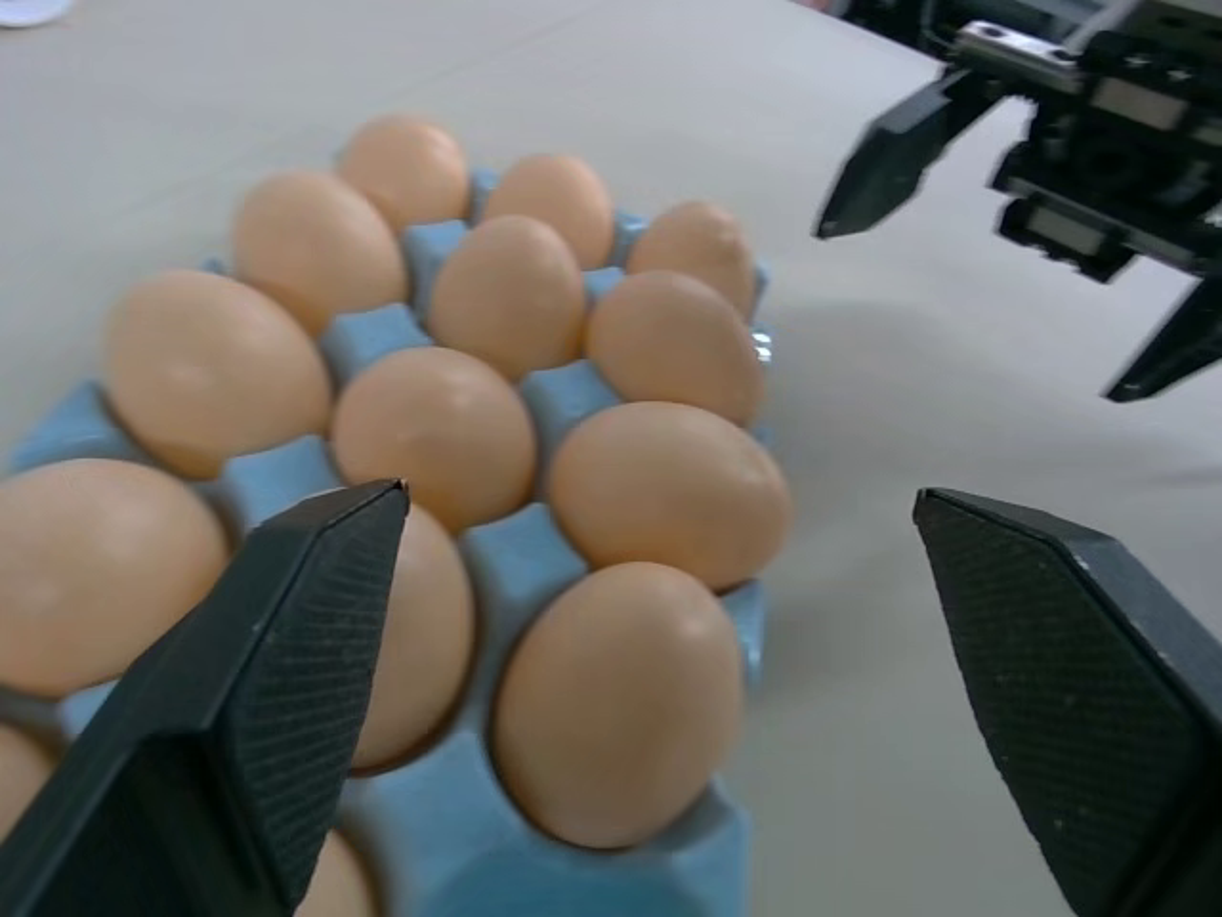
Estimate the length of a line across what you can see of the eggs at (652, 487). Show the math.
Actual size ≈ 5.0 cm
Endpoints: (549, 467), (791, 516)
Size in pixels = √((791 - 549)² + (516 - 467)²) = 247 px
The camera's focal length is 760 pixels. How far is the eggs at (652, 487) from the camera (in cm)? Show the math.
Depth = focal length × actual size / size in pixels = 760 × 5.0 / 247 = 15.4 cm
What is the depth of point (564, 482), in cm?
14.9
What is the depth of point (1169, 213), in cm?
19.3
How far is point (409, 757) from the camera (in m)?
0.121
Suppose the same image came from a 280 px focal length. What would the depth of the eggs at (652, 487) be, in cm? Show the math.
Depth = focal length × actual size / size in pixels = 280 × 5.0 / 247 = 5.7 cm
